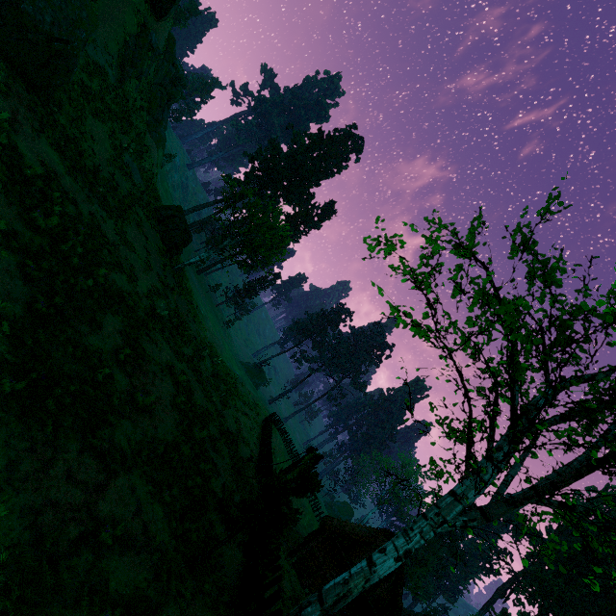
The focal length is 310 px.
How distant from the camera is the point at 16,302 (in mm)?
6715

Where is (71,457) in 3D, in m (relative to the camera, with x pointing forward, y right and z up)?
(6.21, -4.76, -3.02)

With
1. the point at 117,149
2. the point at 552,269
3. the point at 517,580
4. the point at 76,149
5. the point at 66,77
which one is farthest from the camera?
the point at 517,580

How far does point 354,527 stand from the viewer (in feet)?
87.7

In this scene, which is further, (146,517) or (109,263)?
(109,263)

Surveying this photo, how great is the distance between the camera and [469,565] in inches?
3002

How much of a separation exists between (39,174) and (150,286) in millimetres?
7380

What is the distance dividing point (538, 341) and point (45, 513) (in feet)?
29.4

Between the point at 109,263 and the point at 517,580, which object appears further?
the point at 517,580

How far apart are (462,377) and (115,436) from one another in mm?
9456

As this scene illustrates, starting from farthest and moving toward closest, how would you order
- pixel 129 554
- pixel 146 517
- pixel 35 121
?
pixel 35 121 > pixel 146 517 > pixel 129 554

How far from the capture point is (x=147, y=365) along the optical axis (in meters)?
11.1

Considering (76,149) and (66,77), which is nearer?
(66,77)

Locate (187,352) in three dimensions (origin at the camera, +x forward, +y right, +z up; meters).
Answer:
(17.80, -6.98, -2.59)

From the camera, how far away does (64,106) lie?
46.3ft

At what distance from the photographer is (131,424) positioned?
27.1 feet

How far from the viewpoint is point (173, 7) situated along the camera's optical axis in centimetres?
2123

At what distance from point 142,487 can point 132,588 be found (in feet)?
6.47

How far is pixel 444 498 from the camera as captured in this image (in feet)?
27.7

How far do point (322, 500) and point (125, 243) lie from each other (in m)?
72.7

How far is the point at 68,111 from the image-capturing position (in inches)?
567

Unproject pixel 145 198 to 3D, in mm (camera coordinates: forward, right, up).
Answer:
(21188, -11157, 7515)

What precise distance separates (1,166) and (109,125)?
11807mm
